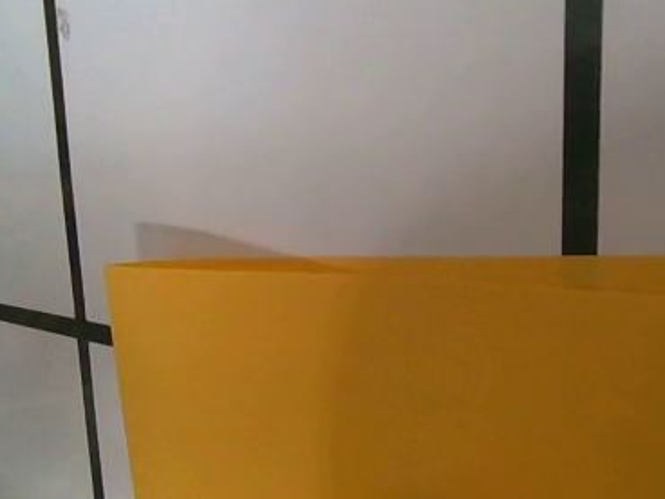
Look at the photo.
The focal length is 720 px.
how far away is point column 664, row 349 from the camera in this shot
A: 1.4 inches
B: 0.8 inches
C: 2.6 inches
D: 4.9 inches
C

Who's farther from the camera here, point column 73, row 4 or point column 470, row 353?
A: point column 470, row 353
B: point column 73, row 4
B

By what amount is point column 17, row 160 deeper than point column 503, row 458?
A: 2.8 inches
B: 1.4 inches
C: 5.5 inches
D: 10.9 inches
A

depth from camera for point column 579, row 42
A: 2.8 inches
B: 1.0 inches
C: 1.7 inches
A

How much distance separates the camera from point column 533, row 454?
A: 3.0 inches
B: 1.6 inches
A

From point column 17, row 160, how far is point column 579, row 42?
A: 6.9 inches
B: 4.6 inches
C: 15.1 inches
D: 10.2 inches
B

